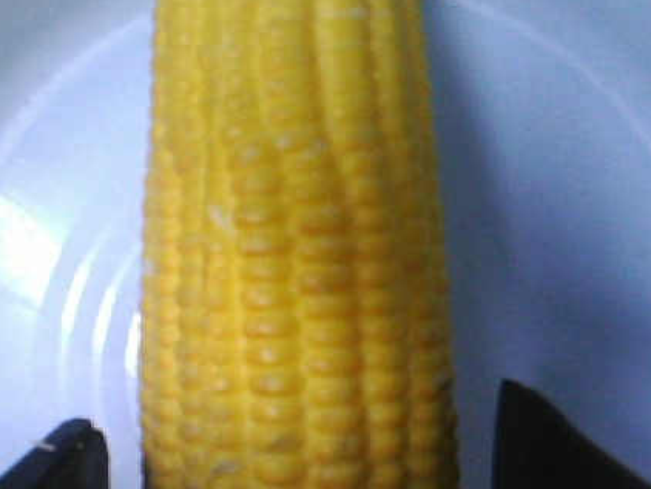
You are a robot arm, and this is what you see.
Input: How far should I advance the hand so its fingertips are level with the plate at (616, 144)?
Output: 48 mm
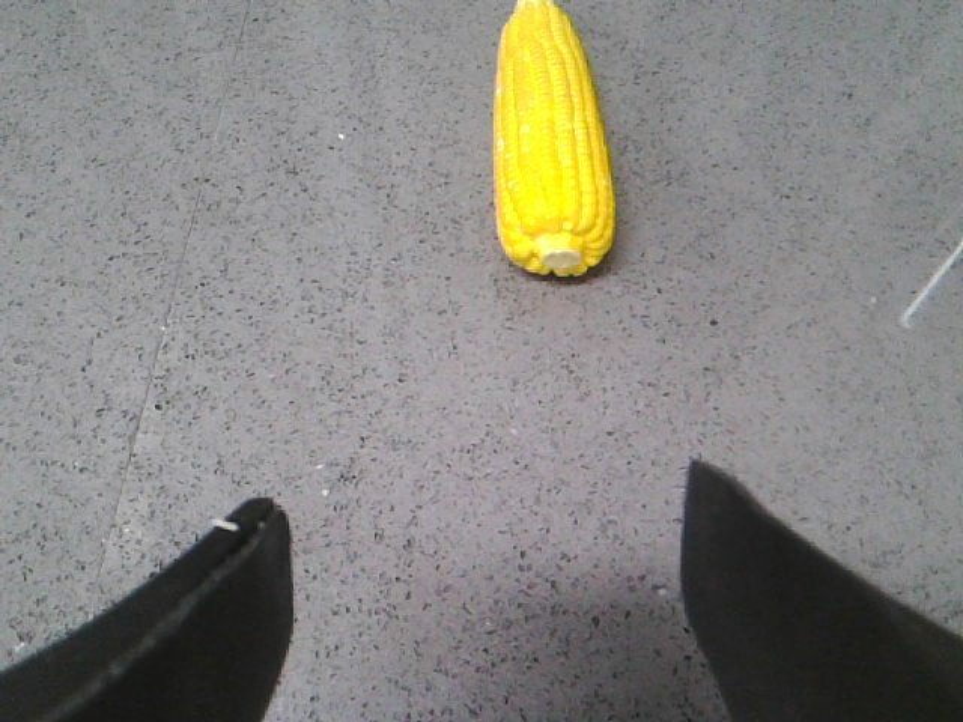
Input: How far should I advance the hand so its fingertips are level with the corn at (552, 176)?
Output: 215 mm
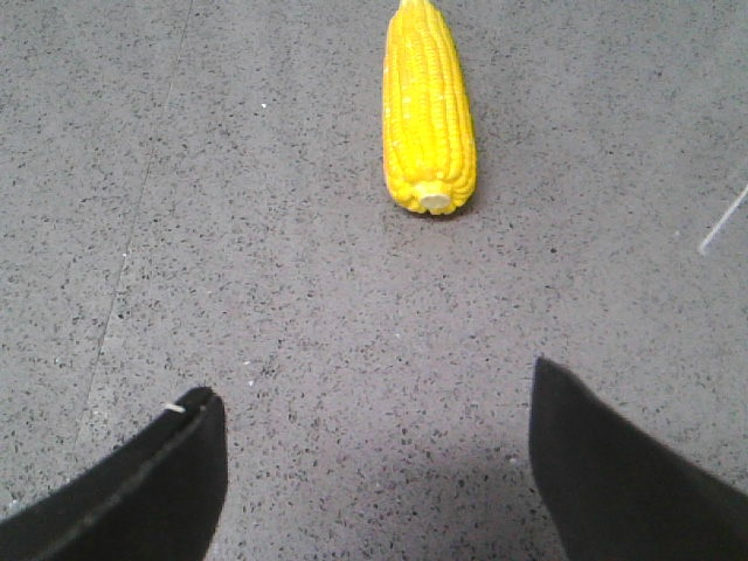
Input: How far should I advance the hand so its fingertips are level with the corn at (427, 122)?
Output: 222 mm
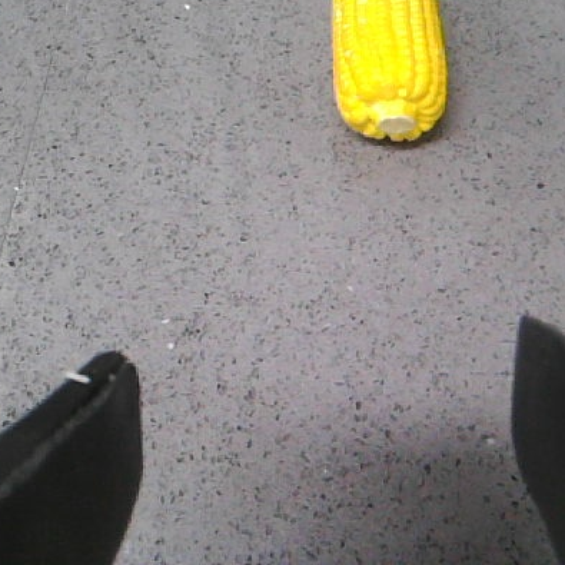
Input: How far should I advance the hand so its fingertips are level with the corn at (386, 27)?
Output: 223 mm
